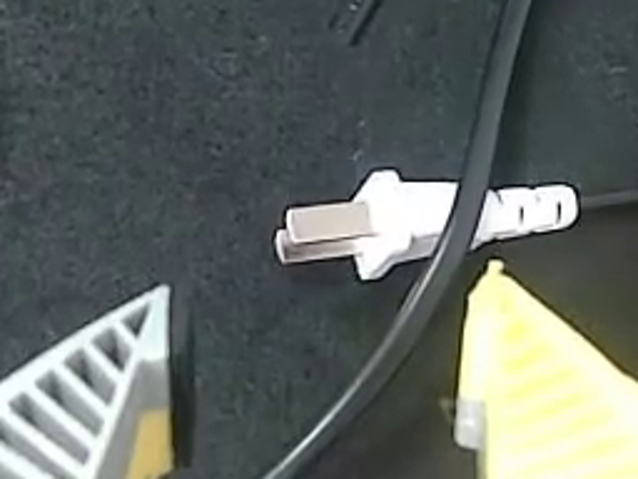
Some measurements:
Is the gap between the camera and the small white two-prong plug @ (x=429, y=230) smaller than 40 cm? (Y/N)
=> Y
For this image, is the surface at (x=429, y=298) less than 8.7 cm away from the camera? (Y/N)
=> N
Measure how far the surface at (x=429, y=298) and the small white two-prong plug @ (x=429, y=230) are from each other. Report lengths in cm.
=> about 1.2 cm
i need the depth for the surface at (x=53, y=265)
Report lengths in cm.
=> about 20.6 cm
Depth of the surface at (x=210, y=328) from the viewer (cm)?
=> about 20.5 cm
What's the distance to the surface at (x=113, y=135) from the camera position (cm)?
=> about 21.3 cm
